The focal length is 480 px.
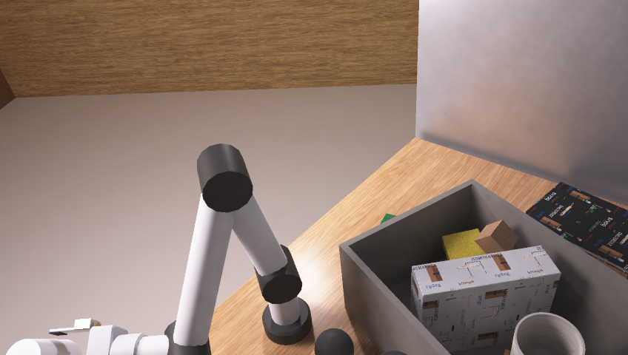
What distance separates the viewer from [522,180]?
1150mm

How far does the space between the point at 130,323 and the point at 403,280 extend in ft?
4.849

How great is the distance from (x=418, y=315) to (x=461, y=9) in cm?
70.9

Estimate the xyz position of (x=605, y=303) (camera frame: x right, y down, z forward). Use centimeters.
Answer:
(44.1, 19.1, 72.0)

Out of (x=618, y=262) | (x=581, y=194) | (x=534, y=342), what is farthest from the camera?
(x=581, y=194)

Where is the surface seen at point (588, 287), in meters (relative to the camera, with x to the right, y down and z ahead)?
(0.425, 0.171, 0.738)

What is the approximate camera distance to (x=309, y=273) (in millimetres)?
983

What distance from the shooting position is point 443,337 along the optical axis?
30.50 inches

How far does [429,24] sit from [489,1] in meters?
0.159

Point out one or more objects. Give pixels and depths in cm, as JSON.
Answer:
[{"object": "box", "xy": [482, 296], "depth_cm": 72.3}, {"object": "block", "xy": [496, 237], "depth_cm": 79.5}]

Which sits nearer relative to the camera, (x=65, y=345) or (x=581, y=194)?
(x=65, y=345)

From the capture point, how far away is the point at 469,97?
3.906ft

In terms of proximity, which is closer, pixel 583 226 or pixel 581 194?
pixel 583 226

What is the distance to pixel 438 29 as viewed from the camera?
1.150 metres

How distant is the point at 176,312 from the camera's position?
2016mm

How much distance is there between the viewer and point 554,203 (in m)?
1.059

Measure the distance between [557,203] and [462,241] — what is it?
0.332 metres

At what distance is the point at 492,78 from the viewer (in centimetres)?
112.3
